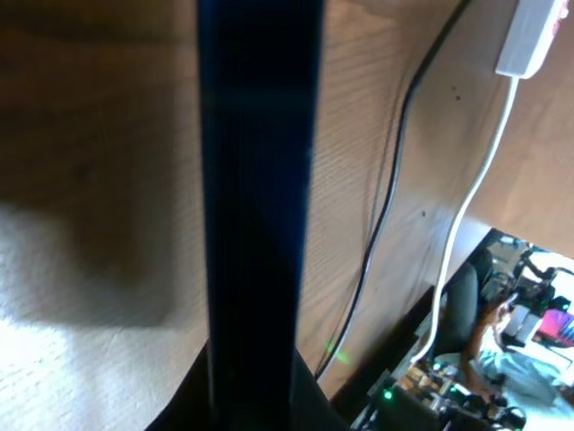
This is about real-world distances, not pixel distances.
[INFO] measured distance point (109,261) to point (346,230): 16.6 centimetres.
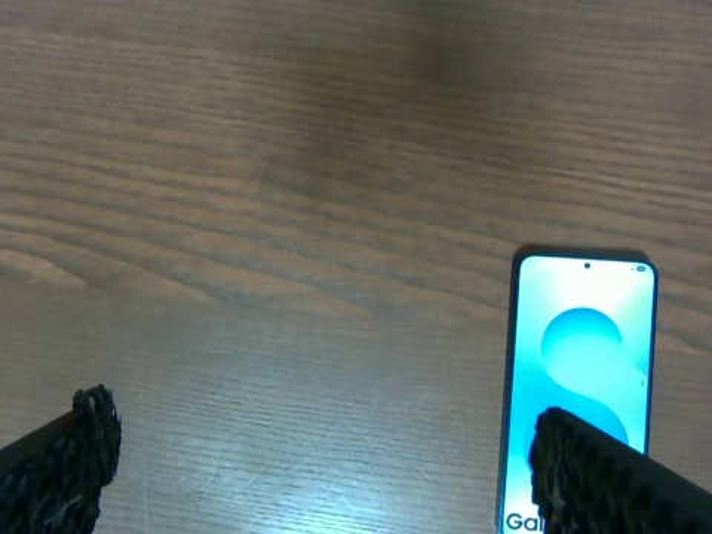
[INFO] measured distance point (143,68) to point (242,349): 16.9 centimetres.
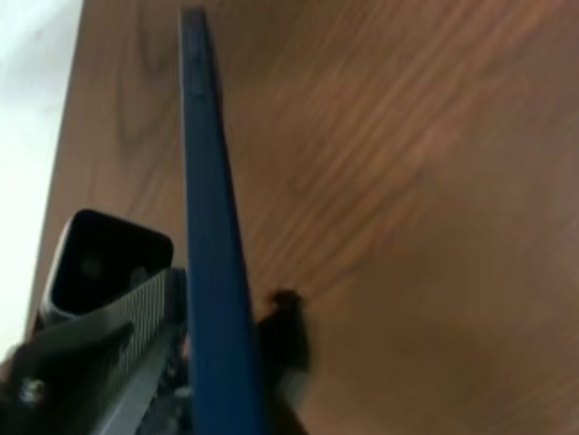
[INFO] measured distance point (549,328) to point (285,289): 19.9 centimetres.
